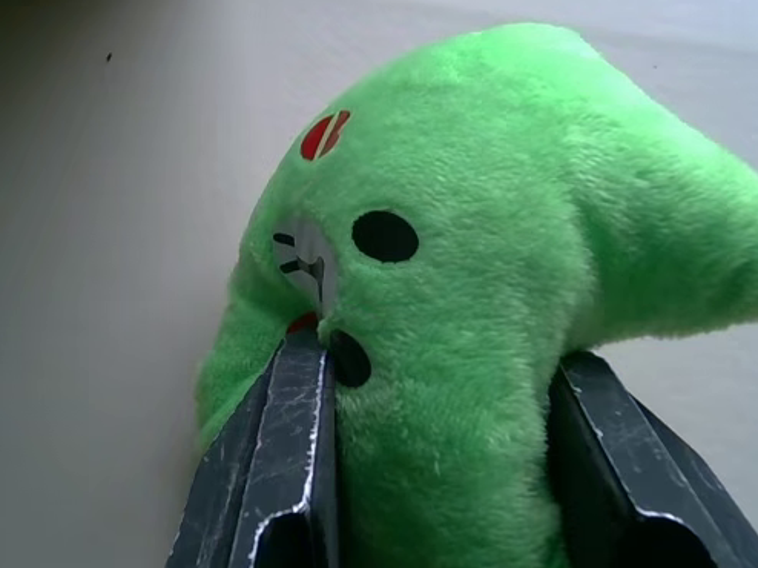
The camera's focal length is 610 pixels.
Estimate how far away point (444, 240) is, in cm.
7.5
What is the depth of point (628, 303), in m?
0.080
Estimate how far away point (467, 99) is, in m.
0.085
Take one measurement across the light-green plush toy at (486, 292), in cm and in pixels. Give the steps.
True span ~ 6.7 cm
Edges: (342, 472), (646, 95)
Apparent span = sqrt((646 - 342)**2 + (472 - 95)**2) = 484 px
